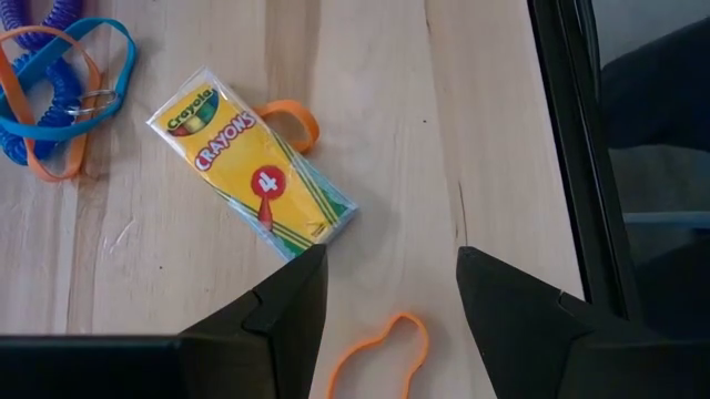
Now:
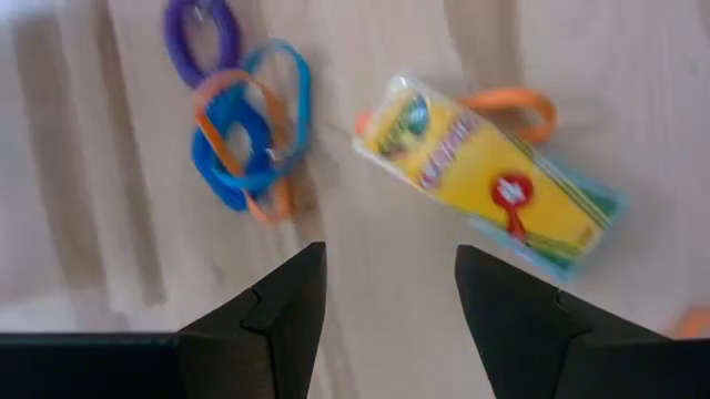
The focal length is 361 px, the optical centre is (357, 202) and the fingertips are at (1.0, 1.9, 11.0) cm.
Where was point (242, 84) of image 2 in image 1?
[63, 46]
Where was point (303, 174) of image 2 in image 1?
[103, 145]
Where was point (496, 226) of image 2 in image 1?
[249, 213]
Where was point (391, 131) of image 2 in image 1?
[182, 113]
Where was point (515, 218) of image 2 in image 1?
[266, 208]
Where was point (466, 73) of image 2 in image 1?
[269, 89]
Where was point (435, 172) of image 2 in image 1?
[210, 155]
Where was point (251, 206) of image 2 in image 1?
[30, 159]
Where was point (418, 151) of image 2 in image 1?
[201, 135]
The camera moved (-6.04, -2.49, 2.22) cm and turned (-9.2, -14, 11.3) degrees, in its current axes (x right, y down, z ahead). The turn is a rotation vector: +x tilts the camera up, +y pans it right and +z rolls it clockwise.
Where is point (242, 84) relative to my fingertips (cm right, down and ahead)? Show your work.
Same point in image 1: (63, 46)
Lens distortion: small
Corrected for the turn = (63, 46) rotated by (9.2, 14, -11.3) degrees = (147, 53)
Disparity in x = 147 - 242 = -95 px
Pixels from centre = 147 - 357 = -210 px
Depth = (focal length * move right - pixels from centre * move ahead) / disparity = (361 * (-6.04) - (-210) * 2.22) / (-95) = (-2180.44 - (-466.2)) / (-95) = -1714.24 / (-95) = 18.0 cm
Right of the camera = (x - centre x) * depth / focal length = (242 - 357) * 18.0 / 361 = -5.7 cm
Down from the camera = (y - centre y) * depth / focal length = (84 - 202) * 18.0 / 361 = -5.9 cm
From the fingertips = (right, down, depth) - fingertips = (-5.7, -5.9, 18.0) - (1.0, 1.9, 11.0) = (-6.7, -7.8, 7.0) cm
Would the fingertips close on that exact spot? no
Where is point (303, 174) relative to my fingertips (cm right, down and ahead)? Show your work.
Same point in image 1: (103, 145)
Lens distortion: small
Corrected for the turn = (103, 145) rotated by (9.2, 14, -11.3) degrees = (202, 134)
Disparity in x = 202 - 303 = -101 px
Pixels from centre = 202 - 357 = -155 px
Depth = (focal length * move right - pixels from centre * move ahead) / disparity = (361 * (-6.04) - (-155) * 2.22) / (-101) = (-2180.44 - (-344.1)) / (-101) = -1836.34 / (-101) = 18.2 cm
Right of the camera = (x - centre x) * depth / focal length = (303 - 357) * 18.2 / 361 = -2.7 cm
Down from the camera = (y - centre y) * depth / focal length = (174 - 202) * 18.2 / 361 = -1.4 cm
From the fingertips = (right, down, depth) - fingertips = (-2.7, -1.4, 18.2) - (1.0, 1.9, 11.0) = (-3.7, -3.3, 7.2) cm
Would the fingertips close on that exact spot? no
